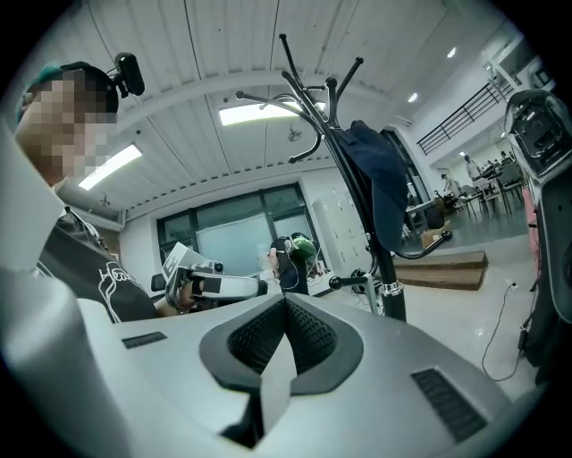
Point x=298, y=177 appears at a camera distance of 303.5 centimeters.
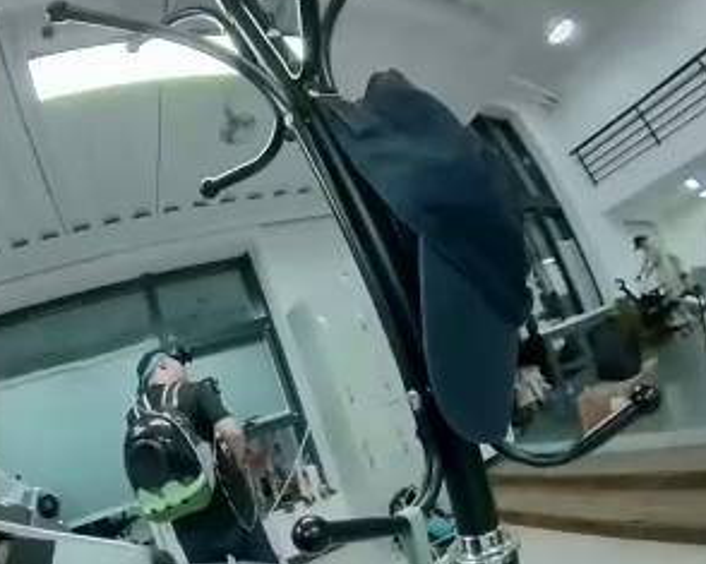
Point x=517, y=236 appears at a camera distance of 21.3 centimeters.
